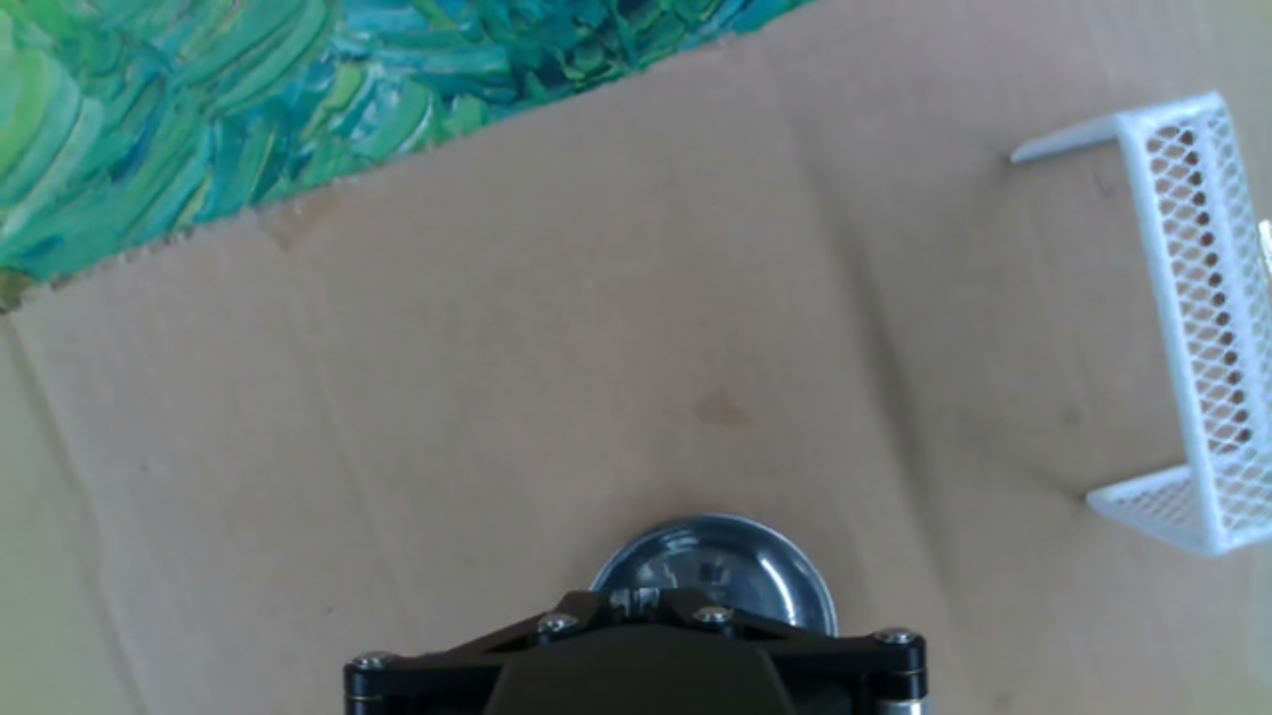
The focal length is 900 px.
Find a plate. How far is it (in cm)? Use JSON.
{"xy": [710, 567], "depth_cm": 27.4}
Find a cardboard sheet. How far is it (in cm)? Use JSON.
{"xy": [497, 340], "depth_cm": 27.5}
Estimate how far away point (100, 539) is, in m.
0.27
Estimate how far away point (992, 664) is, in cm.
28.8
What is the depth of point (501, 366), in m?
0.28
